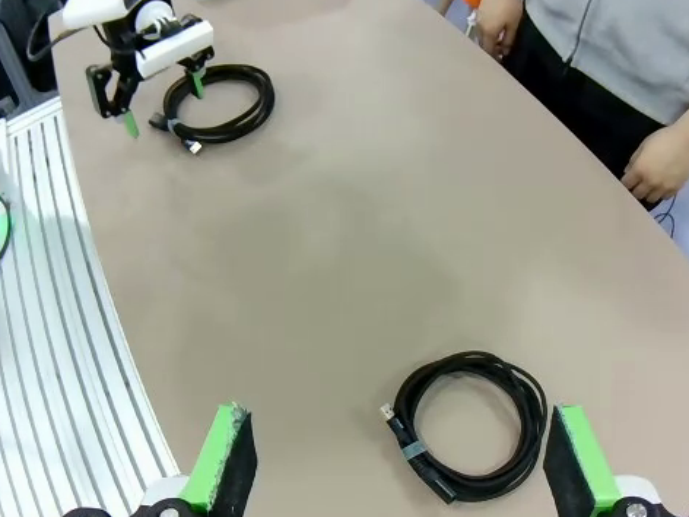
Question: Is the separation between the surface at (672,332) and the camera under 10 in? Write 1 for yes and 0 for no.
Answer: 0

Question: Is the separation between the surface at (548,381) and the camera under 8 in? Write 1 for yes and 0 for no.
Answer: 0

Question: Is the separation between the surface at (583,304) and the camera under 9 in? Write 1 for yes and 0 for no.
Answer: 0

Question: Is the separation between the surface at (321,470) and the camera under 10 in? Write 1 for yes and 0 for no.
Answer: 0

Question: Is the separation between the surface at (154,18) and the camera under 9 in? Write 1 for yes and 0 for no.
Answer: 0

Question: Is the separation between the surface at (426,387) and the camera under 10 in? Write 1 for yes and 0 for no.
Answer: 0

